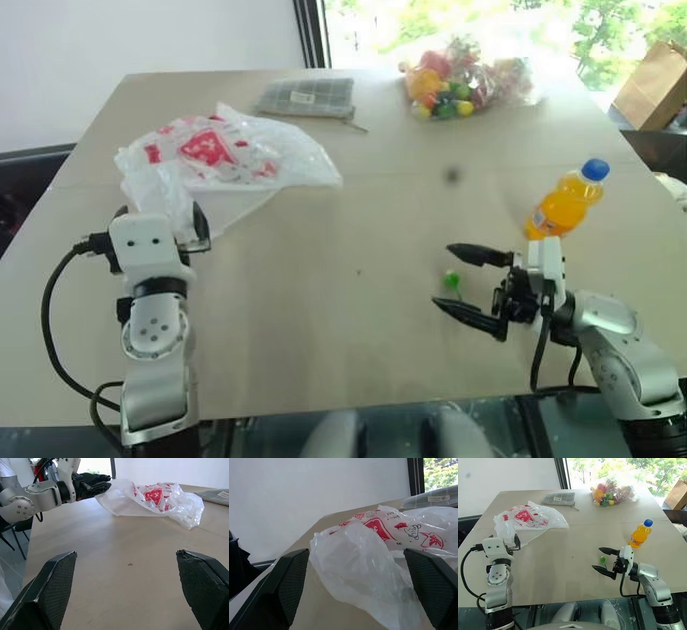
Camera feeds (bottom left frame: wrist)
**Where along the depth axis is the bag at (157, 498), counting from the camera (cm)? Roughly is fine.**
It's roughly 45 centimeters from the lens.

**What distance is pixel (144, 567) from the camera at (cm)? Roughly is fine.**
The camera is 23 centimeters from pixel (144, 567).

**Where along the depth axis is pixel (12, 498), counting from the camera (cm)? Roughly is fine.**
It's roughly 25 centimeters from the lens.

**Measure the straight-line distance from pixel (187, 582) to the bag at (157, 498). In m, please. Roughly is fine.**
roughly 0.42 meters

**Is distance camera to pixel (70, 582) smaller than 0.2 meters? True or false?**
True.

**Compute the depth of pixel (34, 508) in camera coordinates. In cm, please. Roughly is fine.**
It's about 28 centimeters away.

